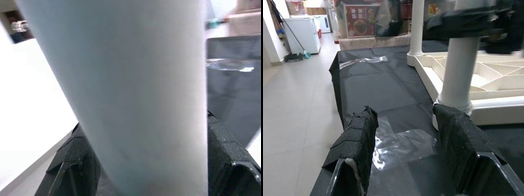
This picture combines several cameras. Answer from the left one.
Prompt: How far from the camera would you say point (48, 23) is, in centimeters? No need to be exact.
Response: 5 centimeters

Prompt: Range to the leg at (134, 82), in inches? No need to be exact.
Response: 2 inches

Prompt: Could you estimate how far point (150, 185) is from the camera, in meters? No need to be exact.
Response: 0.06 meters

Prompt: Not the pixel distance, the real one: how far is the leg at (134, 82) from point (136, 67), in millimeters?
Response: 5 millimeters

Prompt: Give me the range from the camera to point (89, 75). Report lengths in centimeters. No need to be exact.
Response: 5 centimeters

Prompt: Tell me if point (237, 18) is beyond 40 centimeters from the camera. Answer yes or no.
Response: Yes

